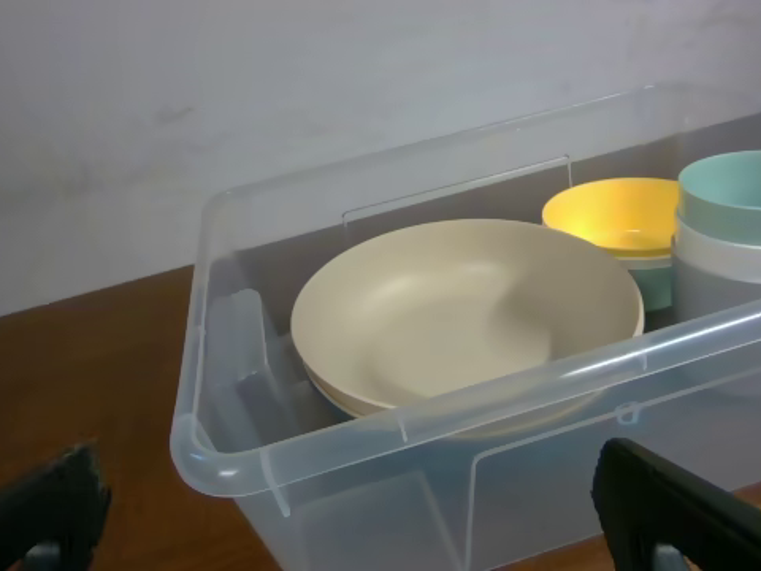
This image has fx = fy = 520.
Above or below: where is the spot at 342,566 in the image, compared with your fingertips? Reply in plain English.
The spot at 342,566 appears below the fingertips in the image.
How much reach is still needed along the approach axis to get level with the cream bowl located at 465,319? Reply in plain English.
Around 24.9 centimeters to go.
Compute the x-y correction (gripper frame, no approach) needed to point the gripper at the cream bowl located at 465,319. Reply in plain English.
You'd move 7.8 centimeters right and 11.1 centimeters down.
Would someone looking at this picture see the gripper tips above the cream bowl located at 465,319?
No.
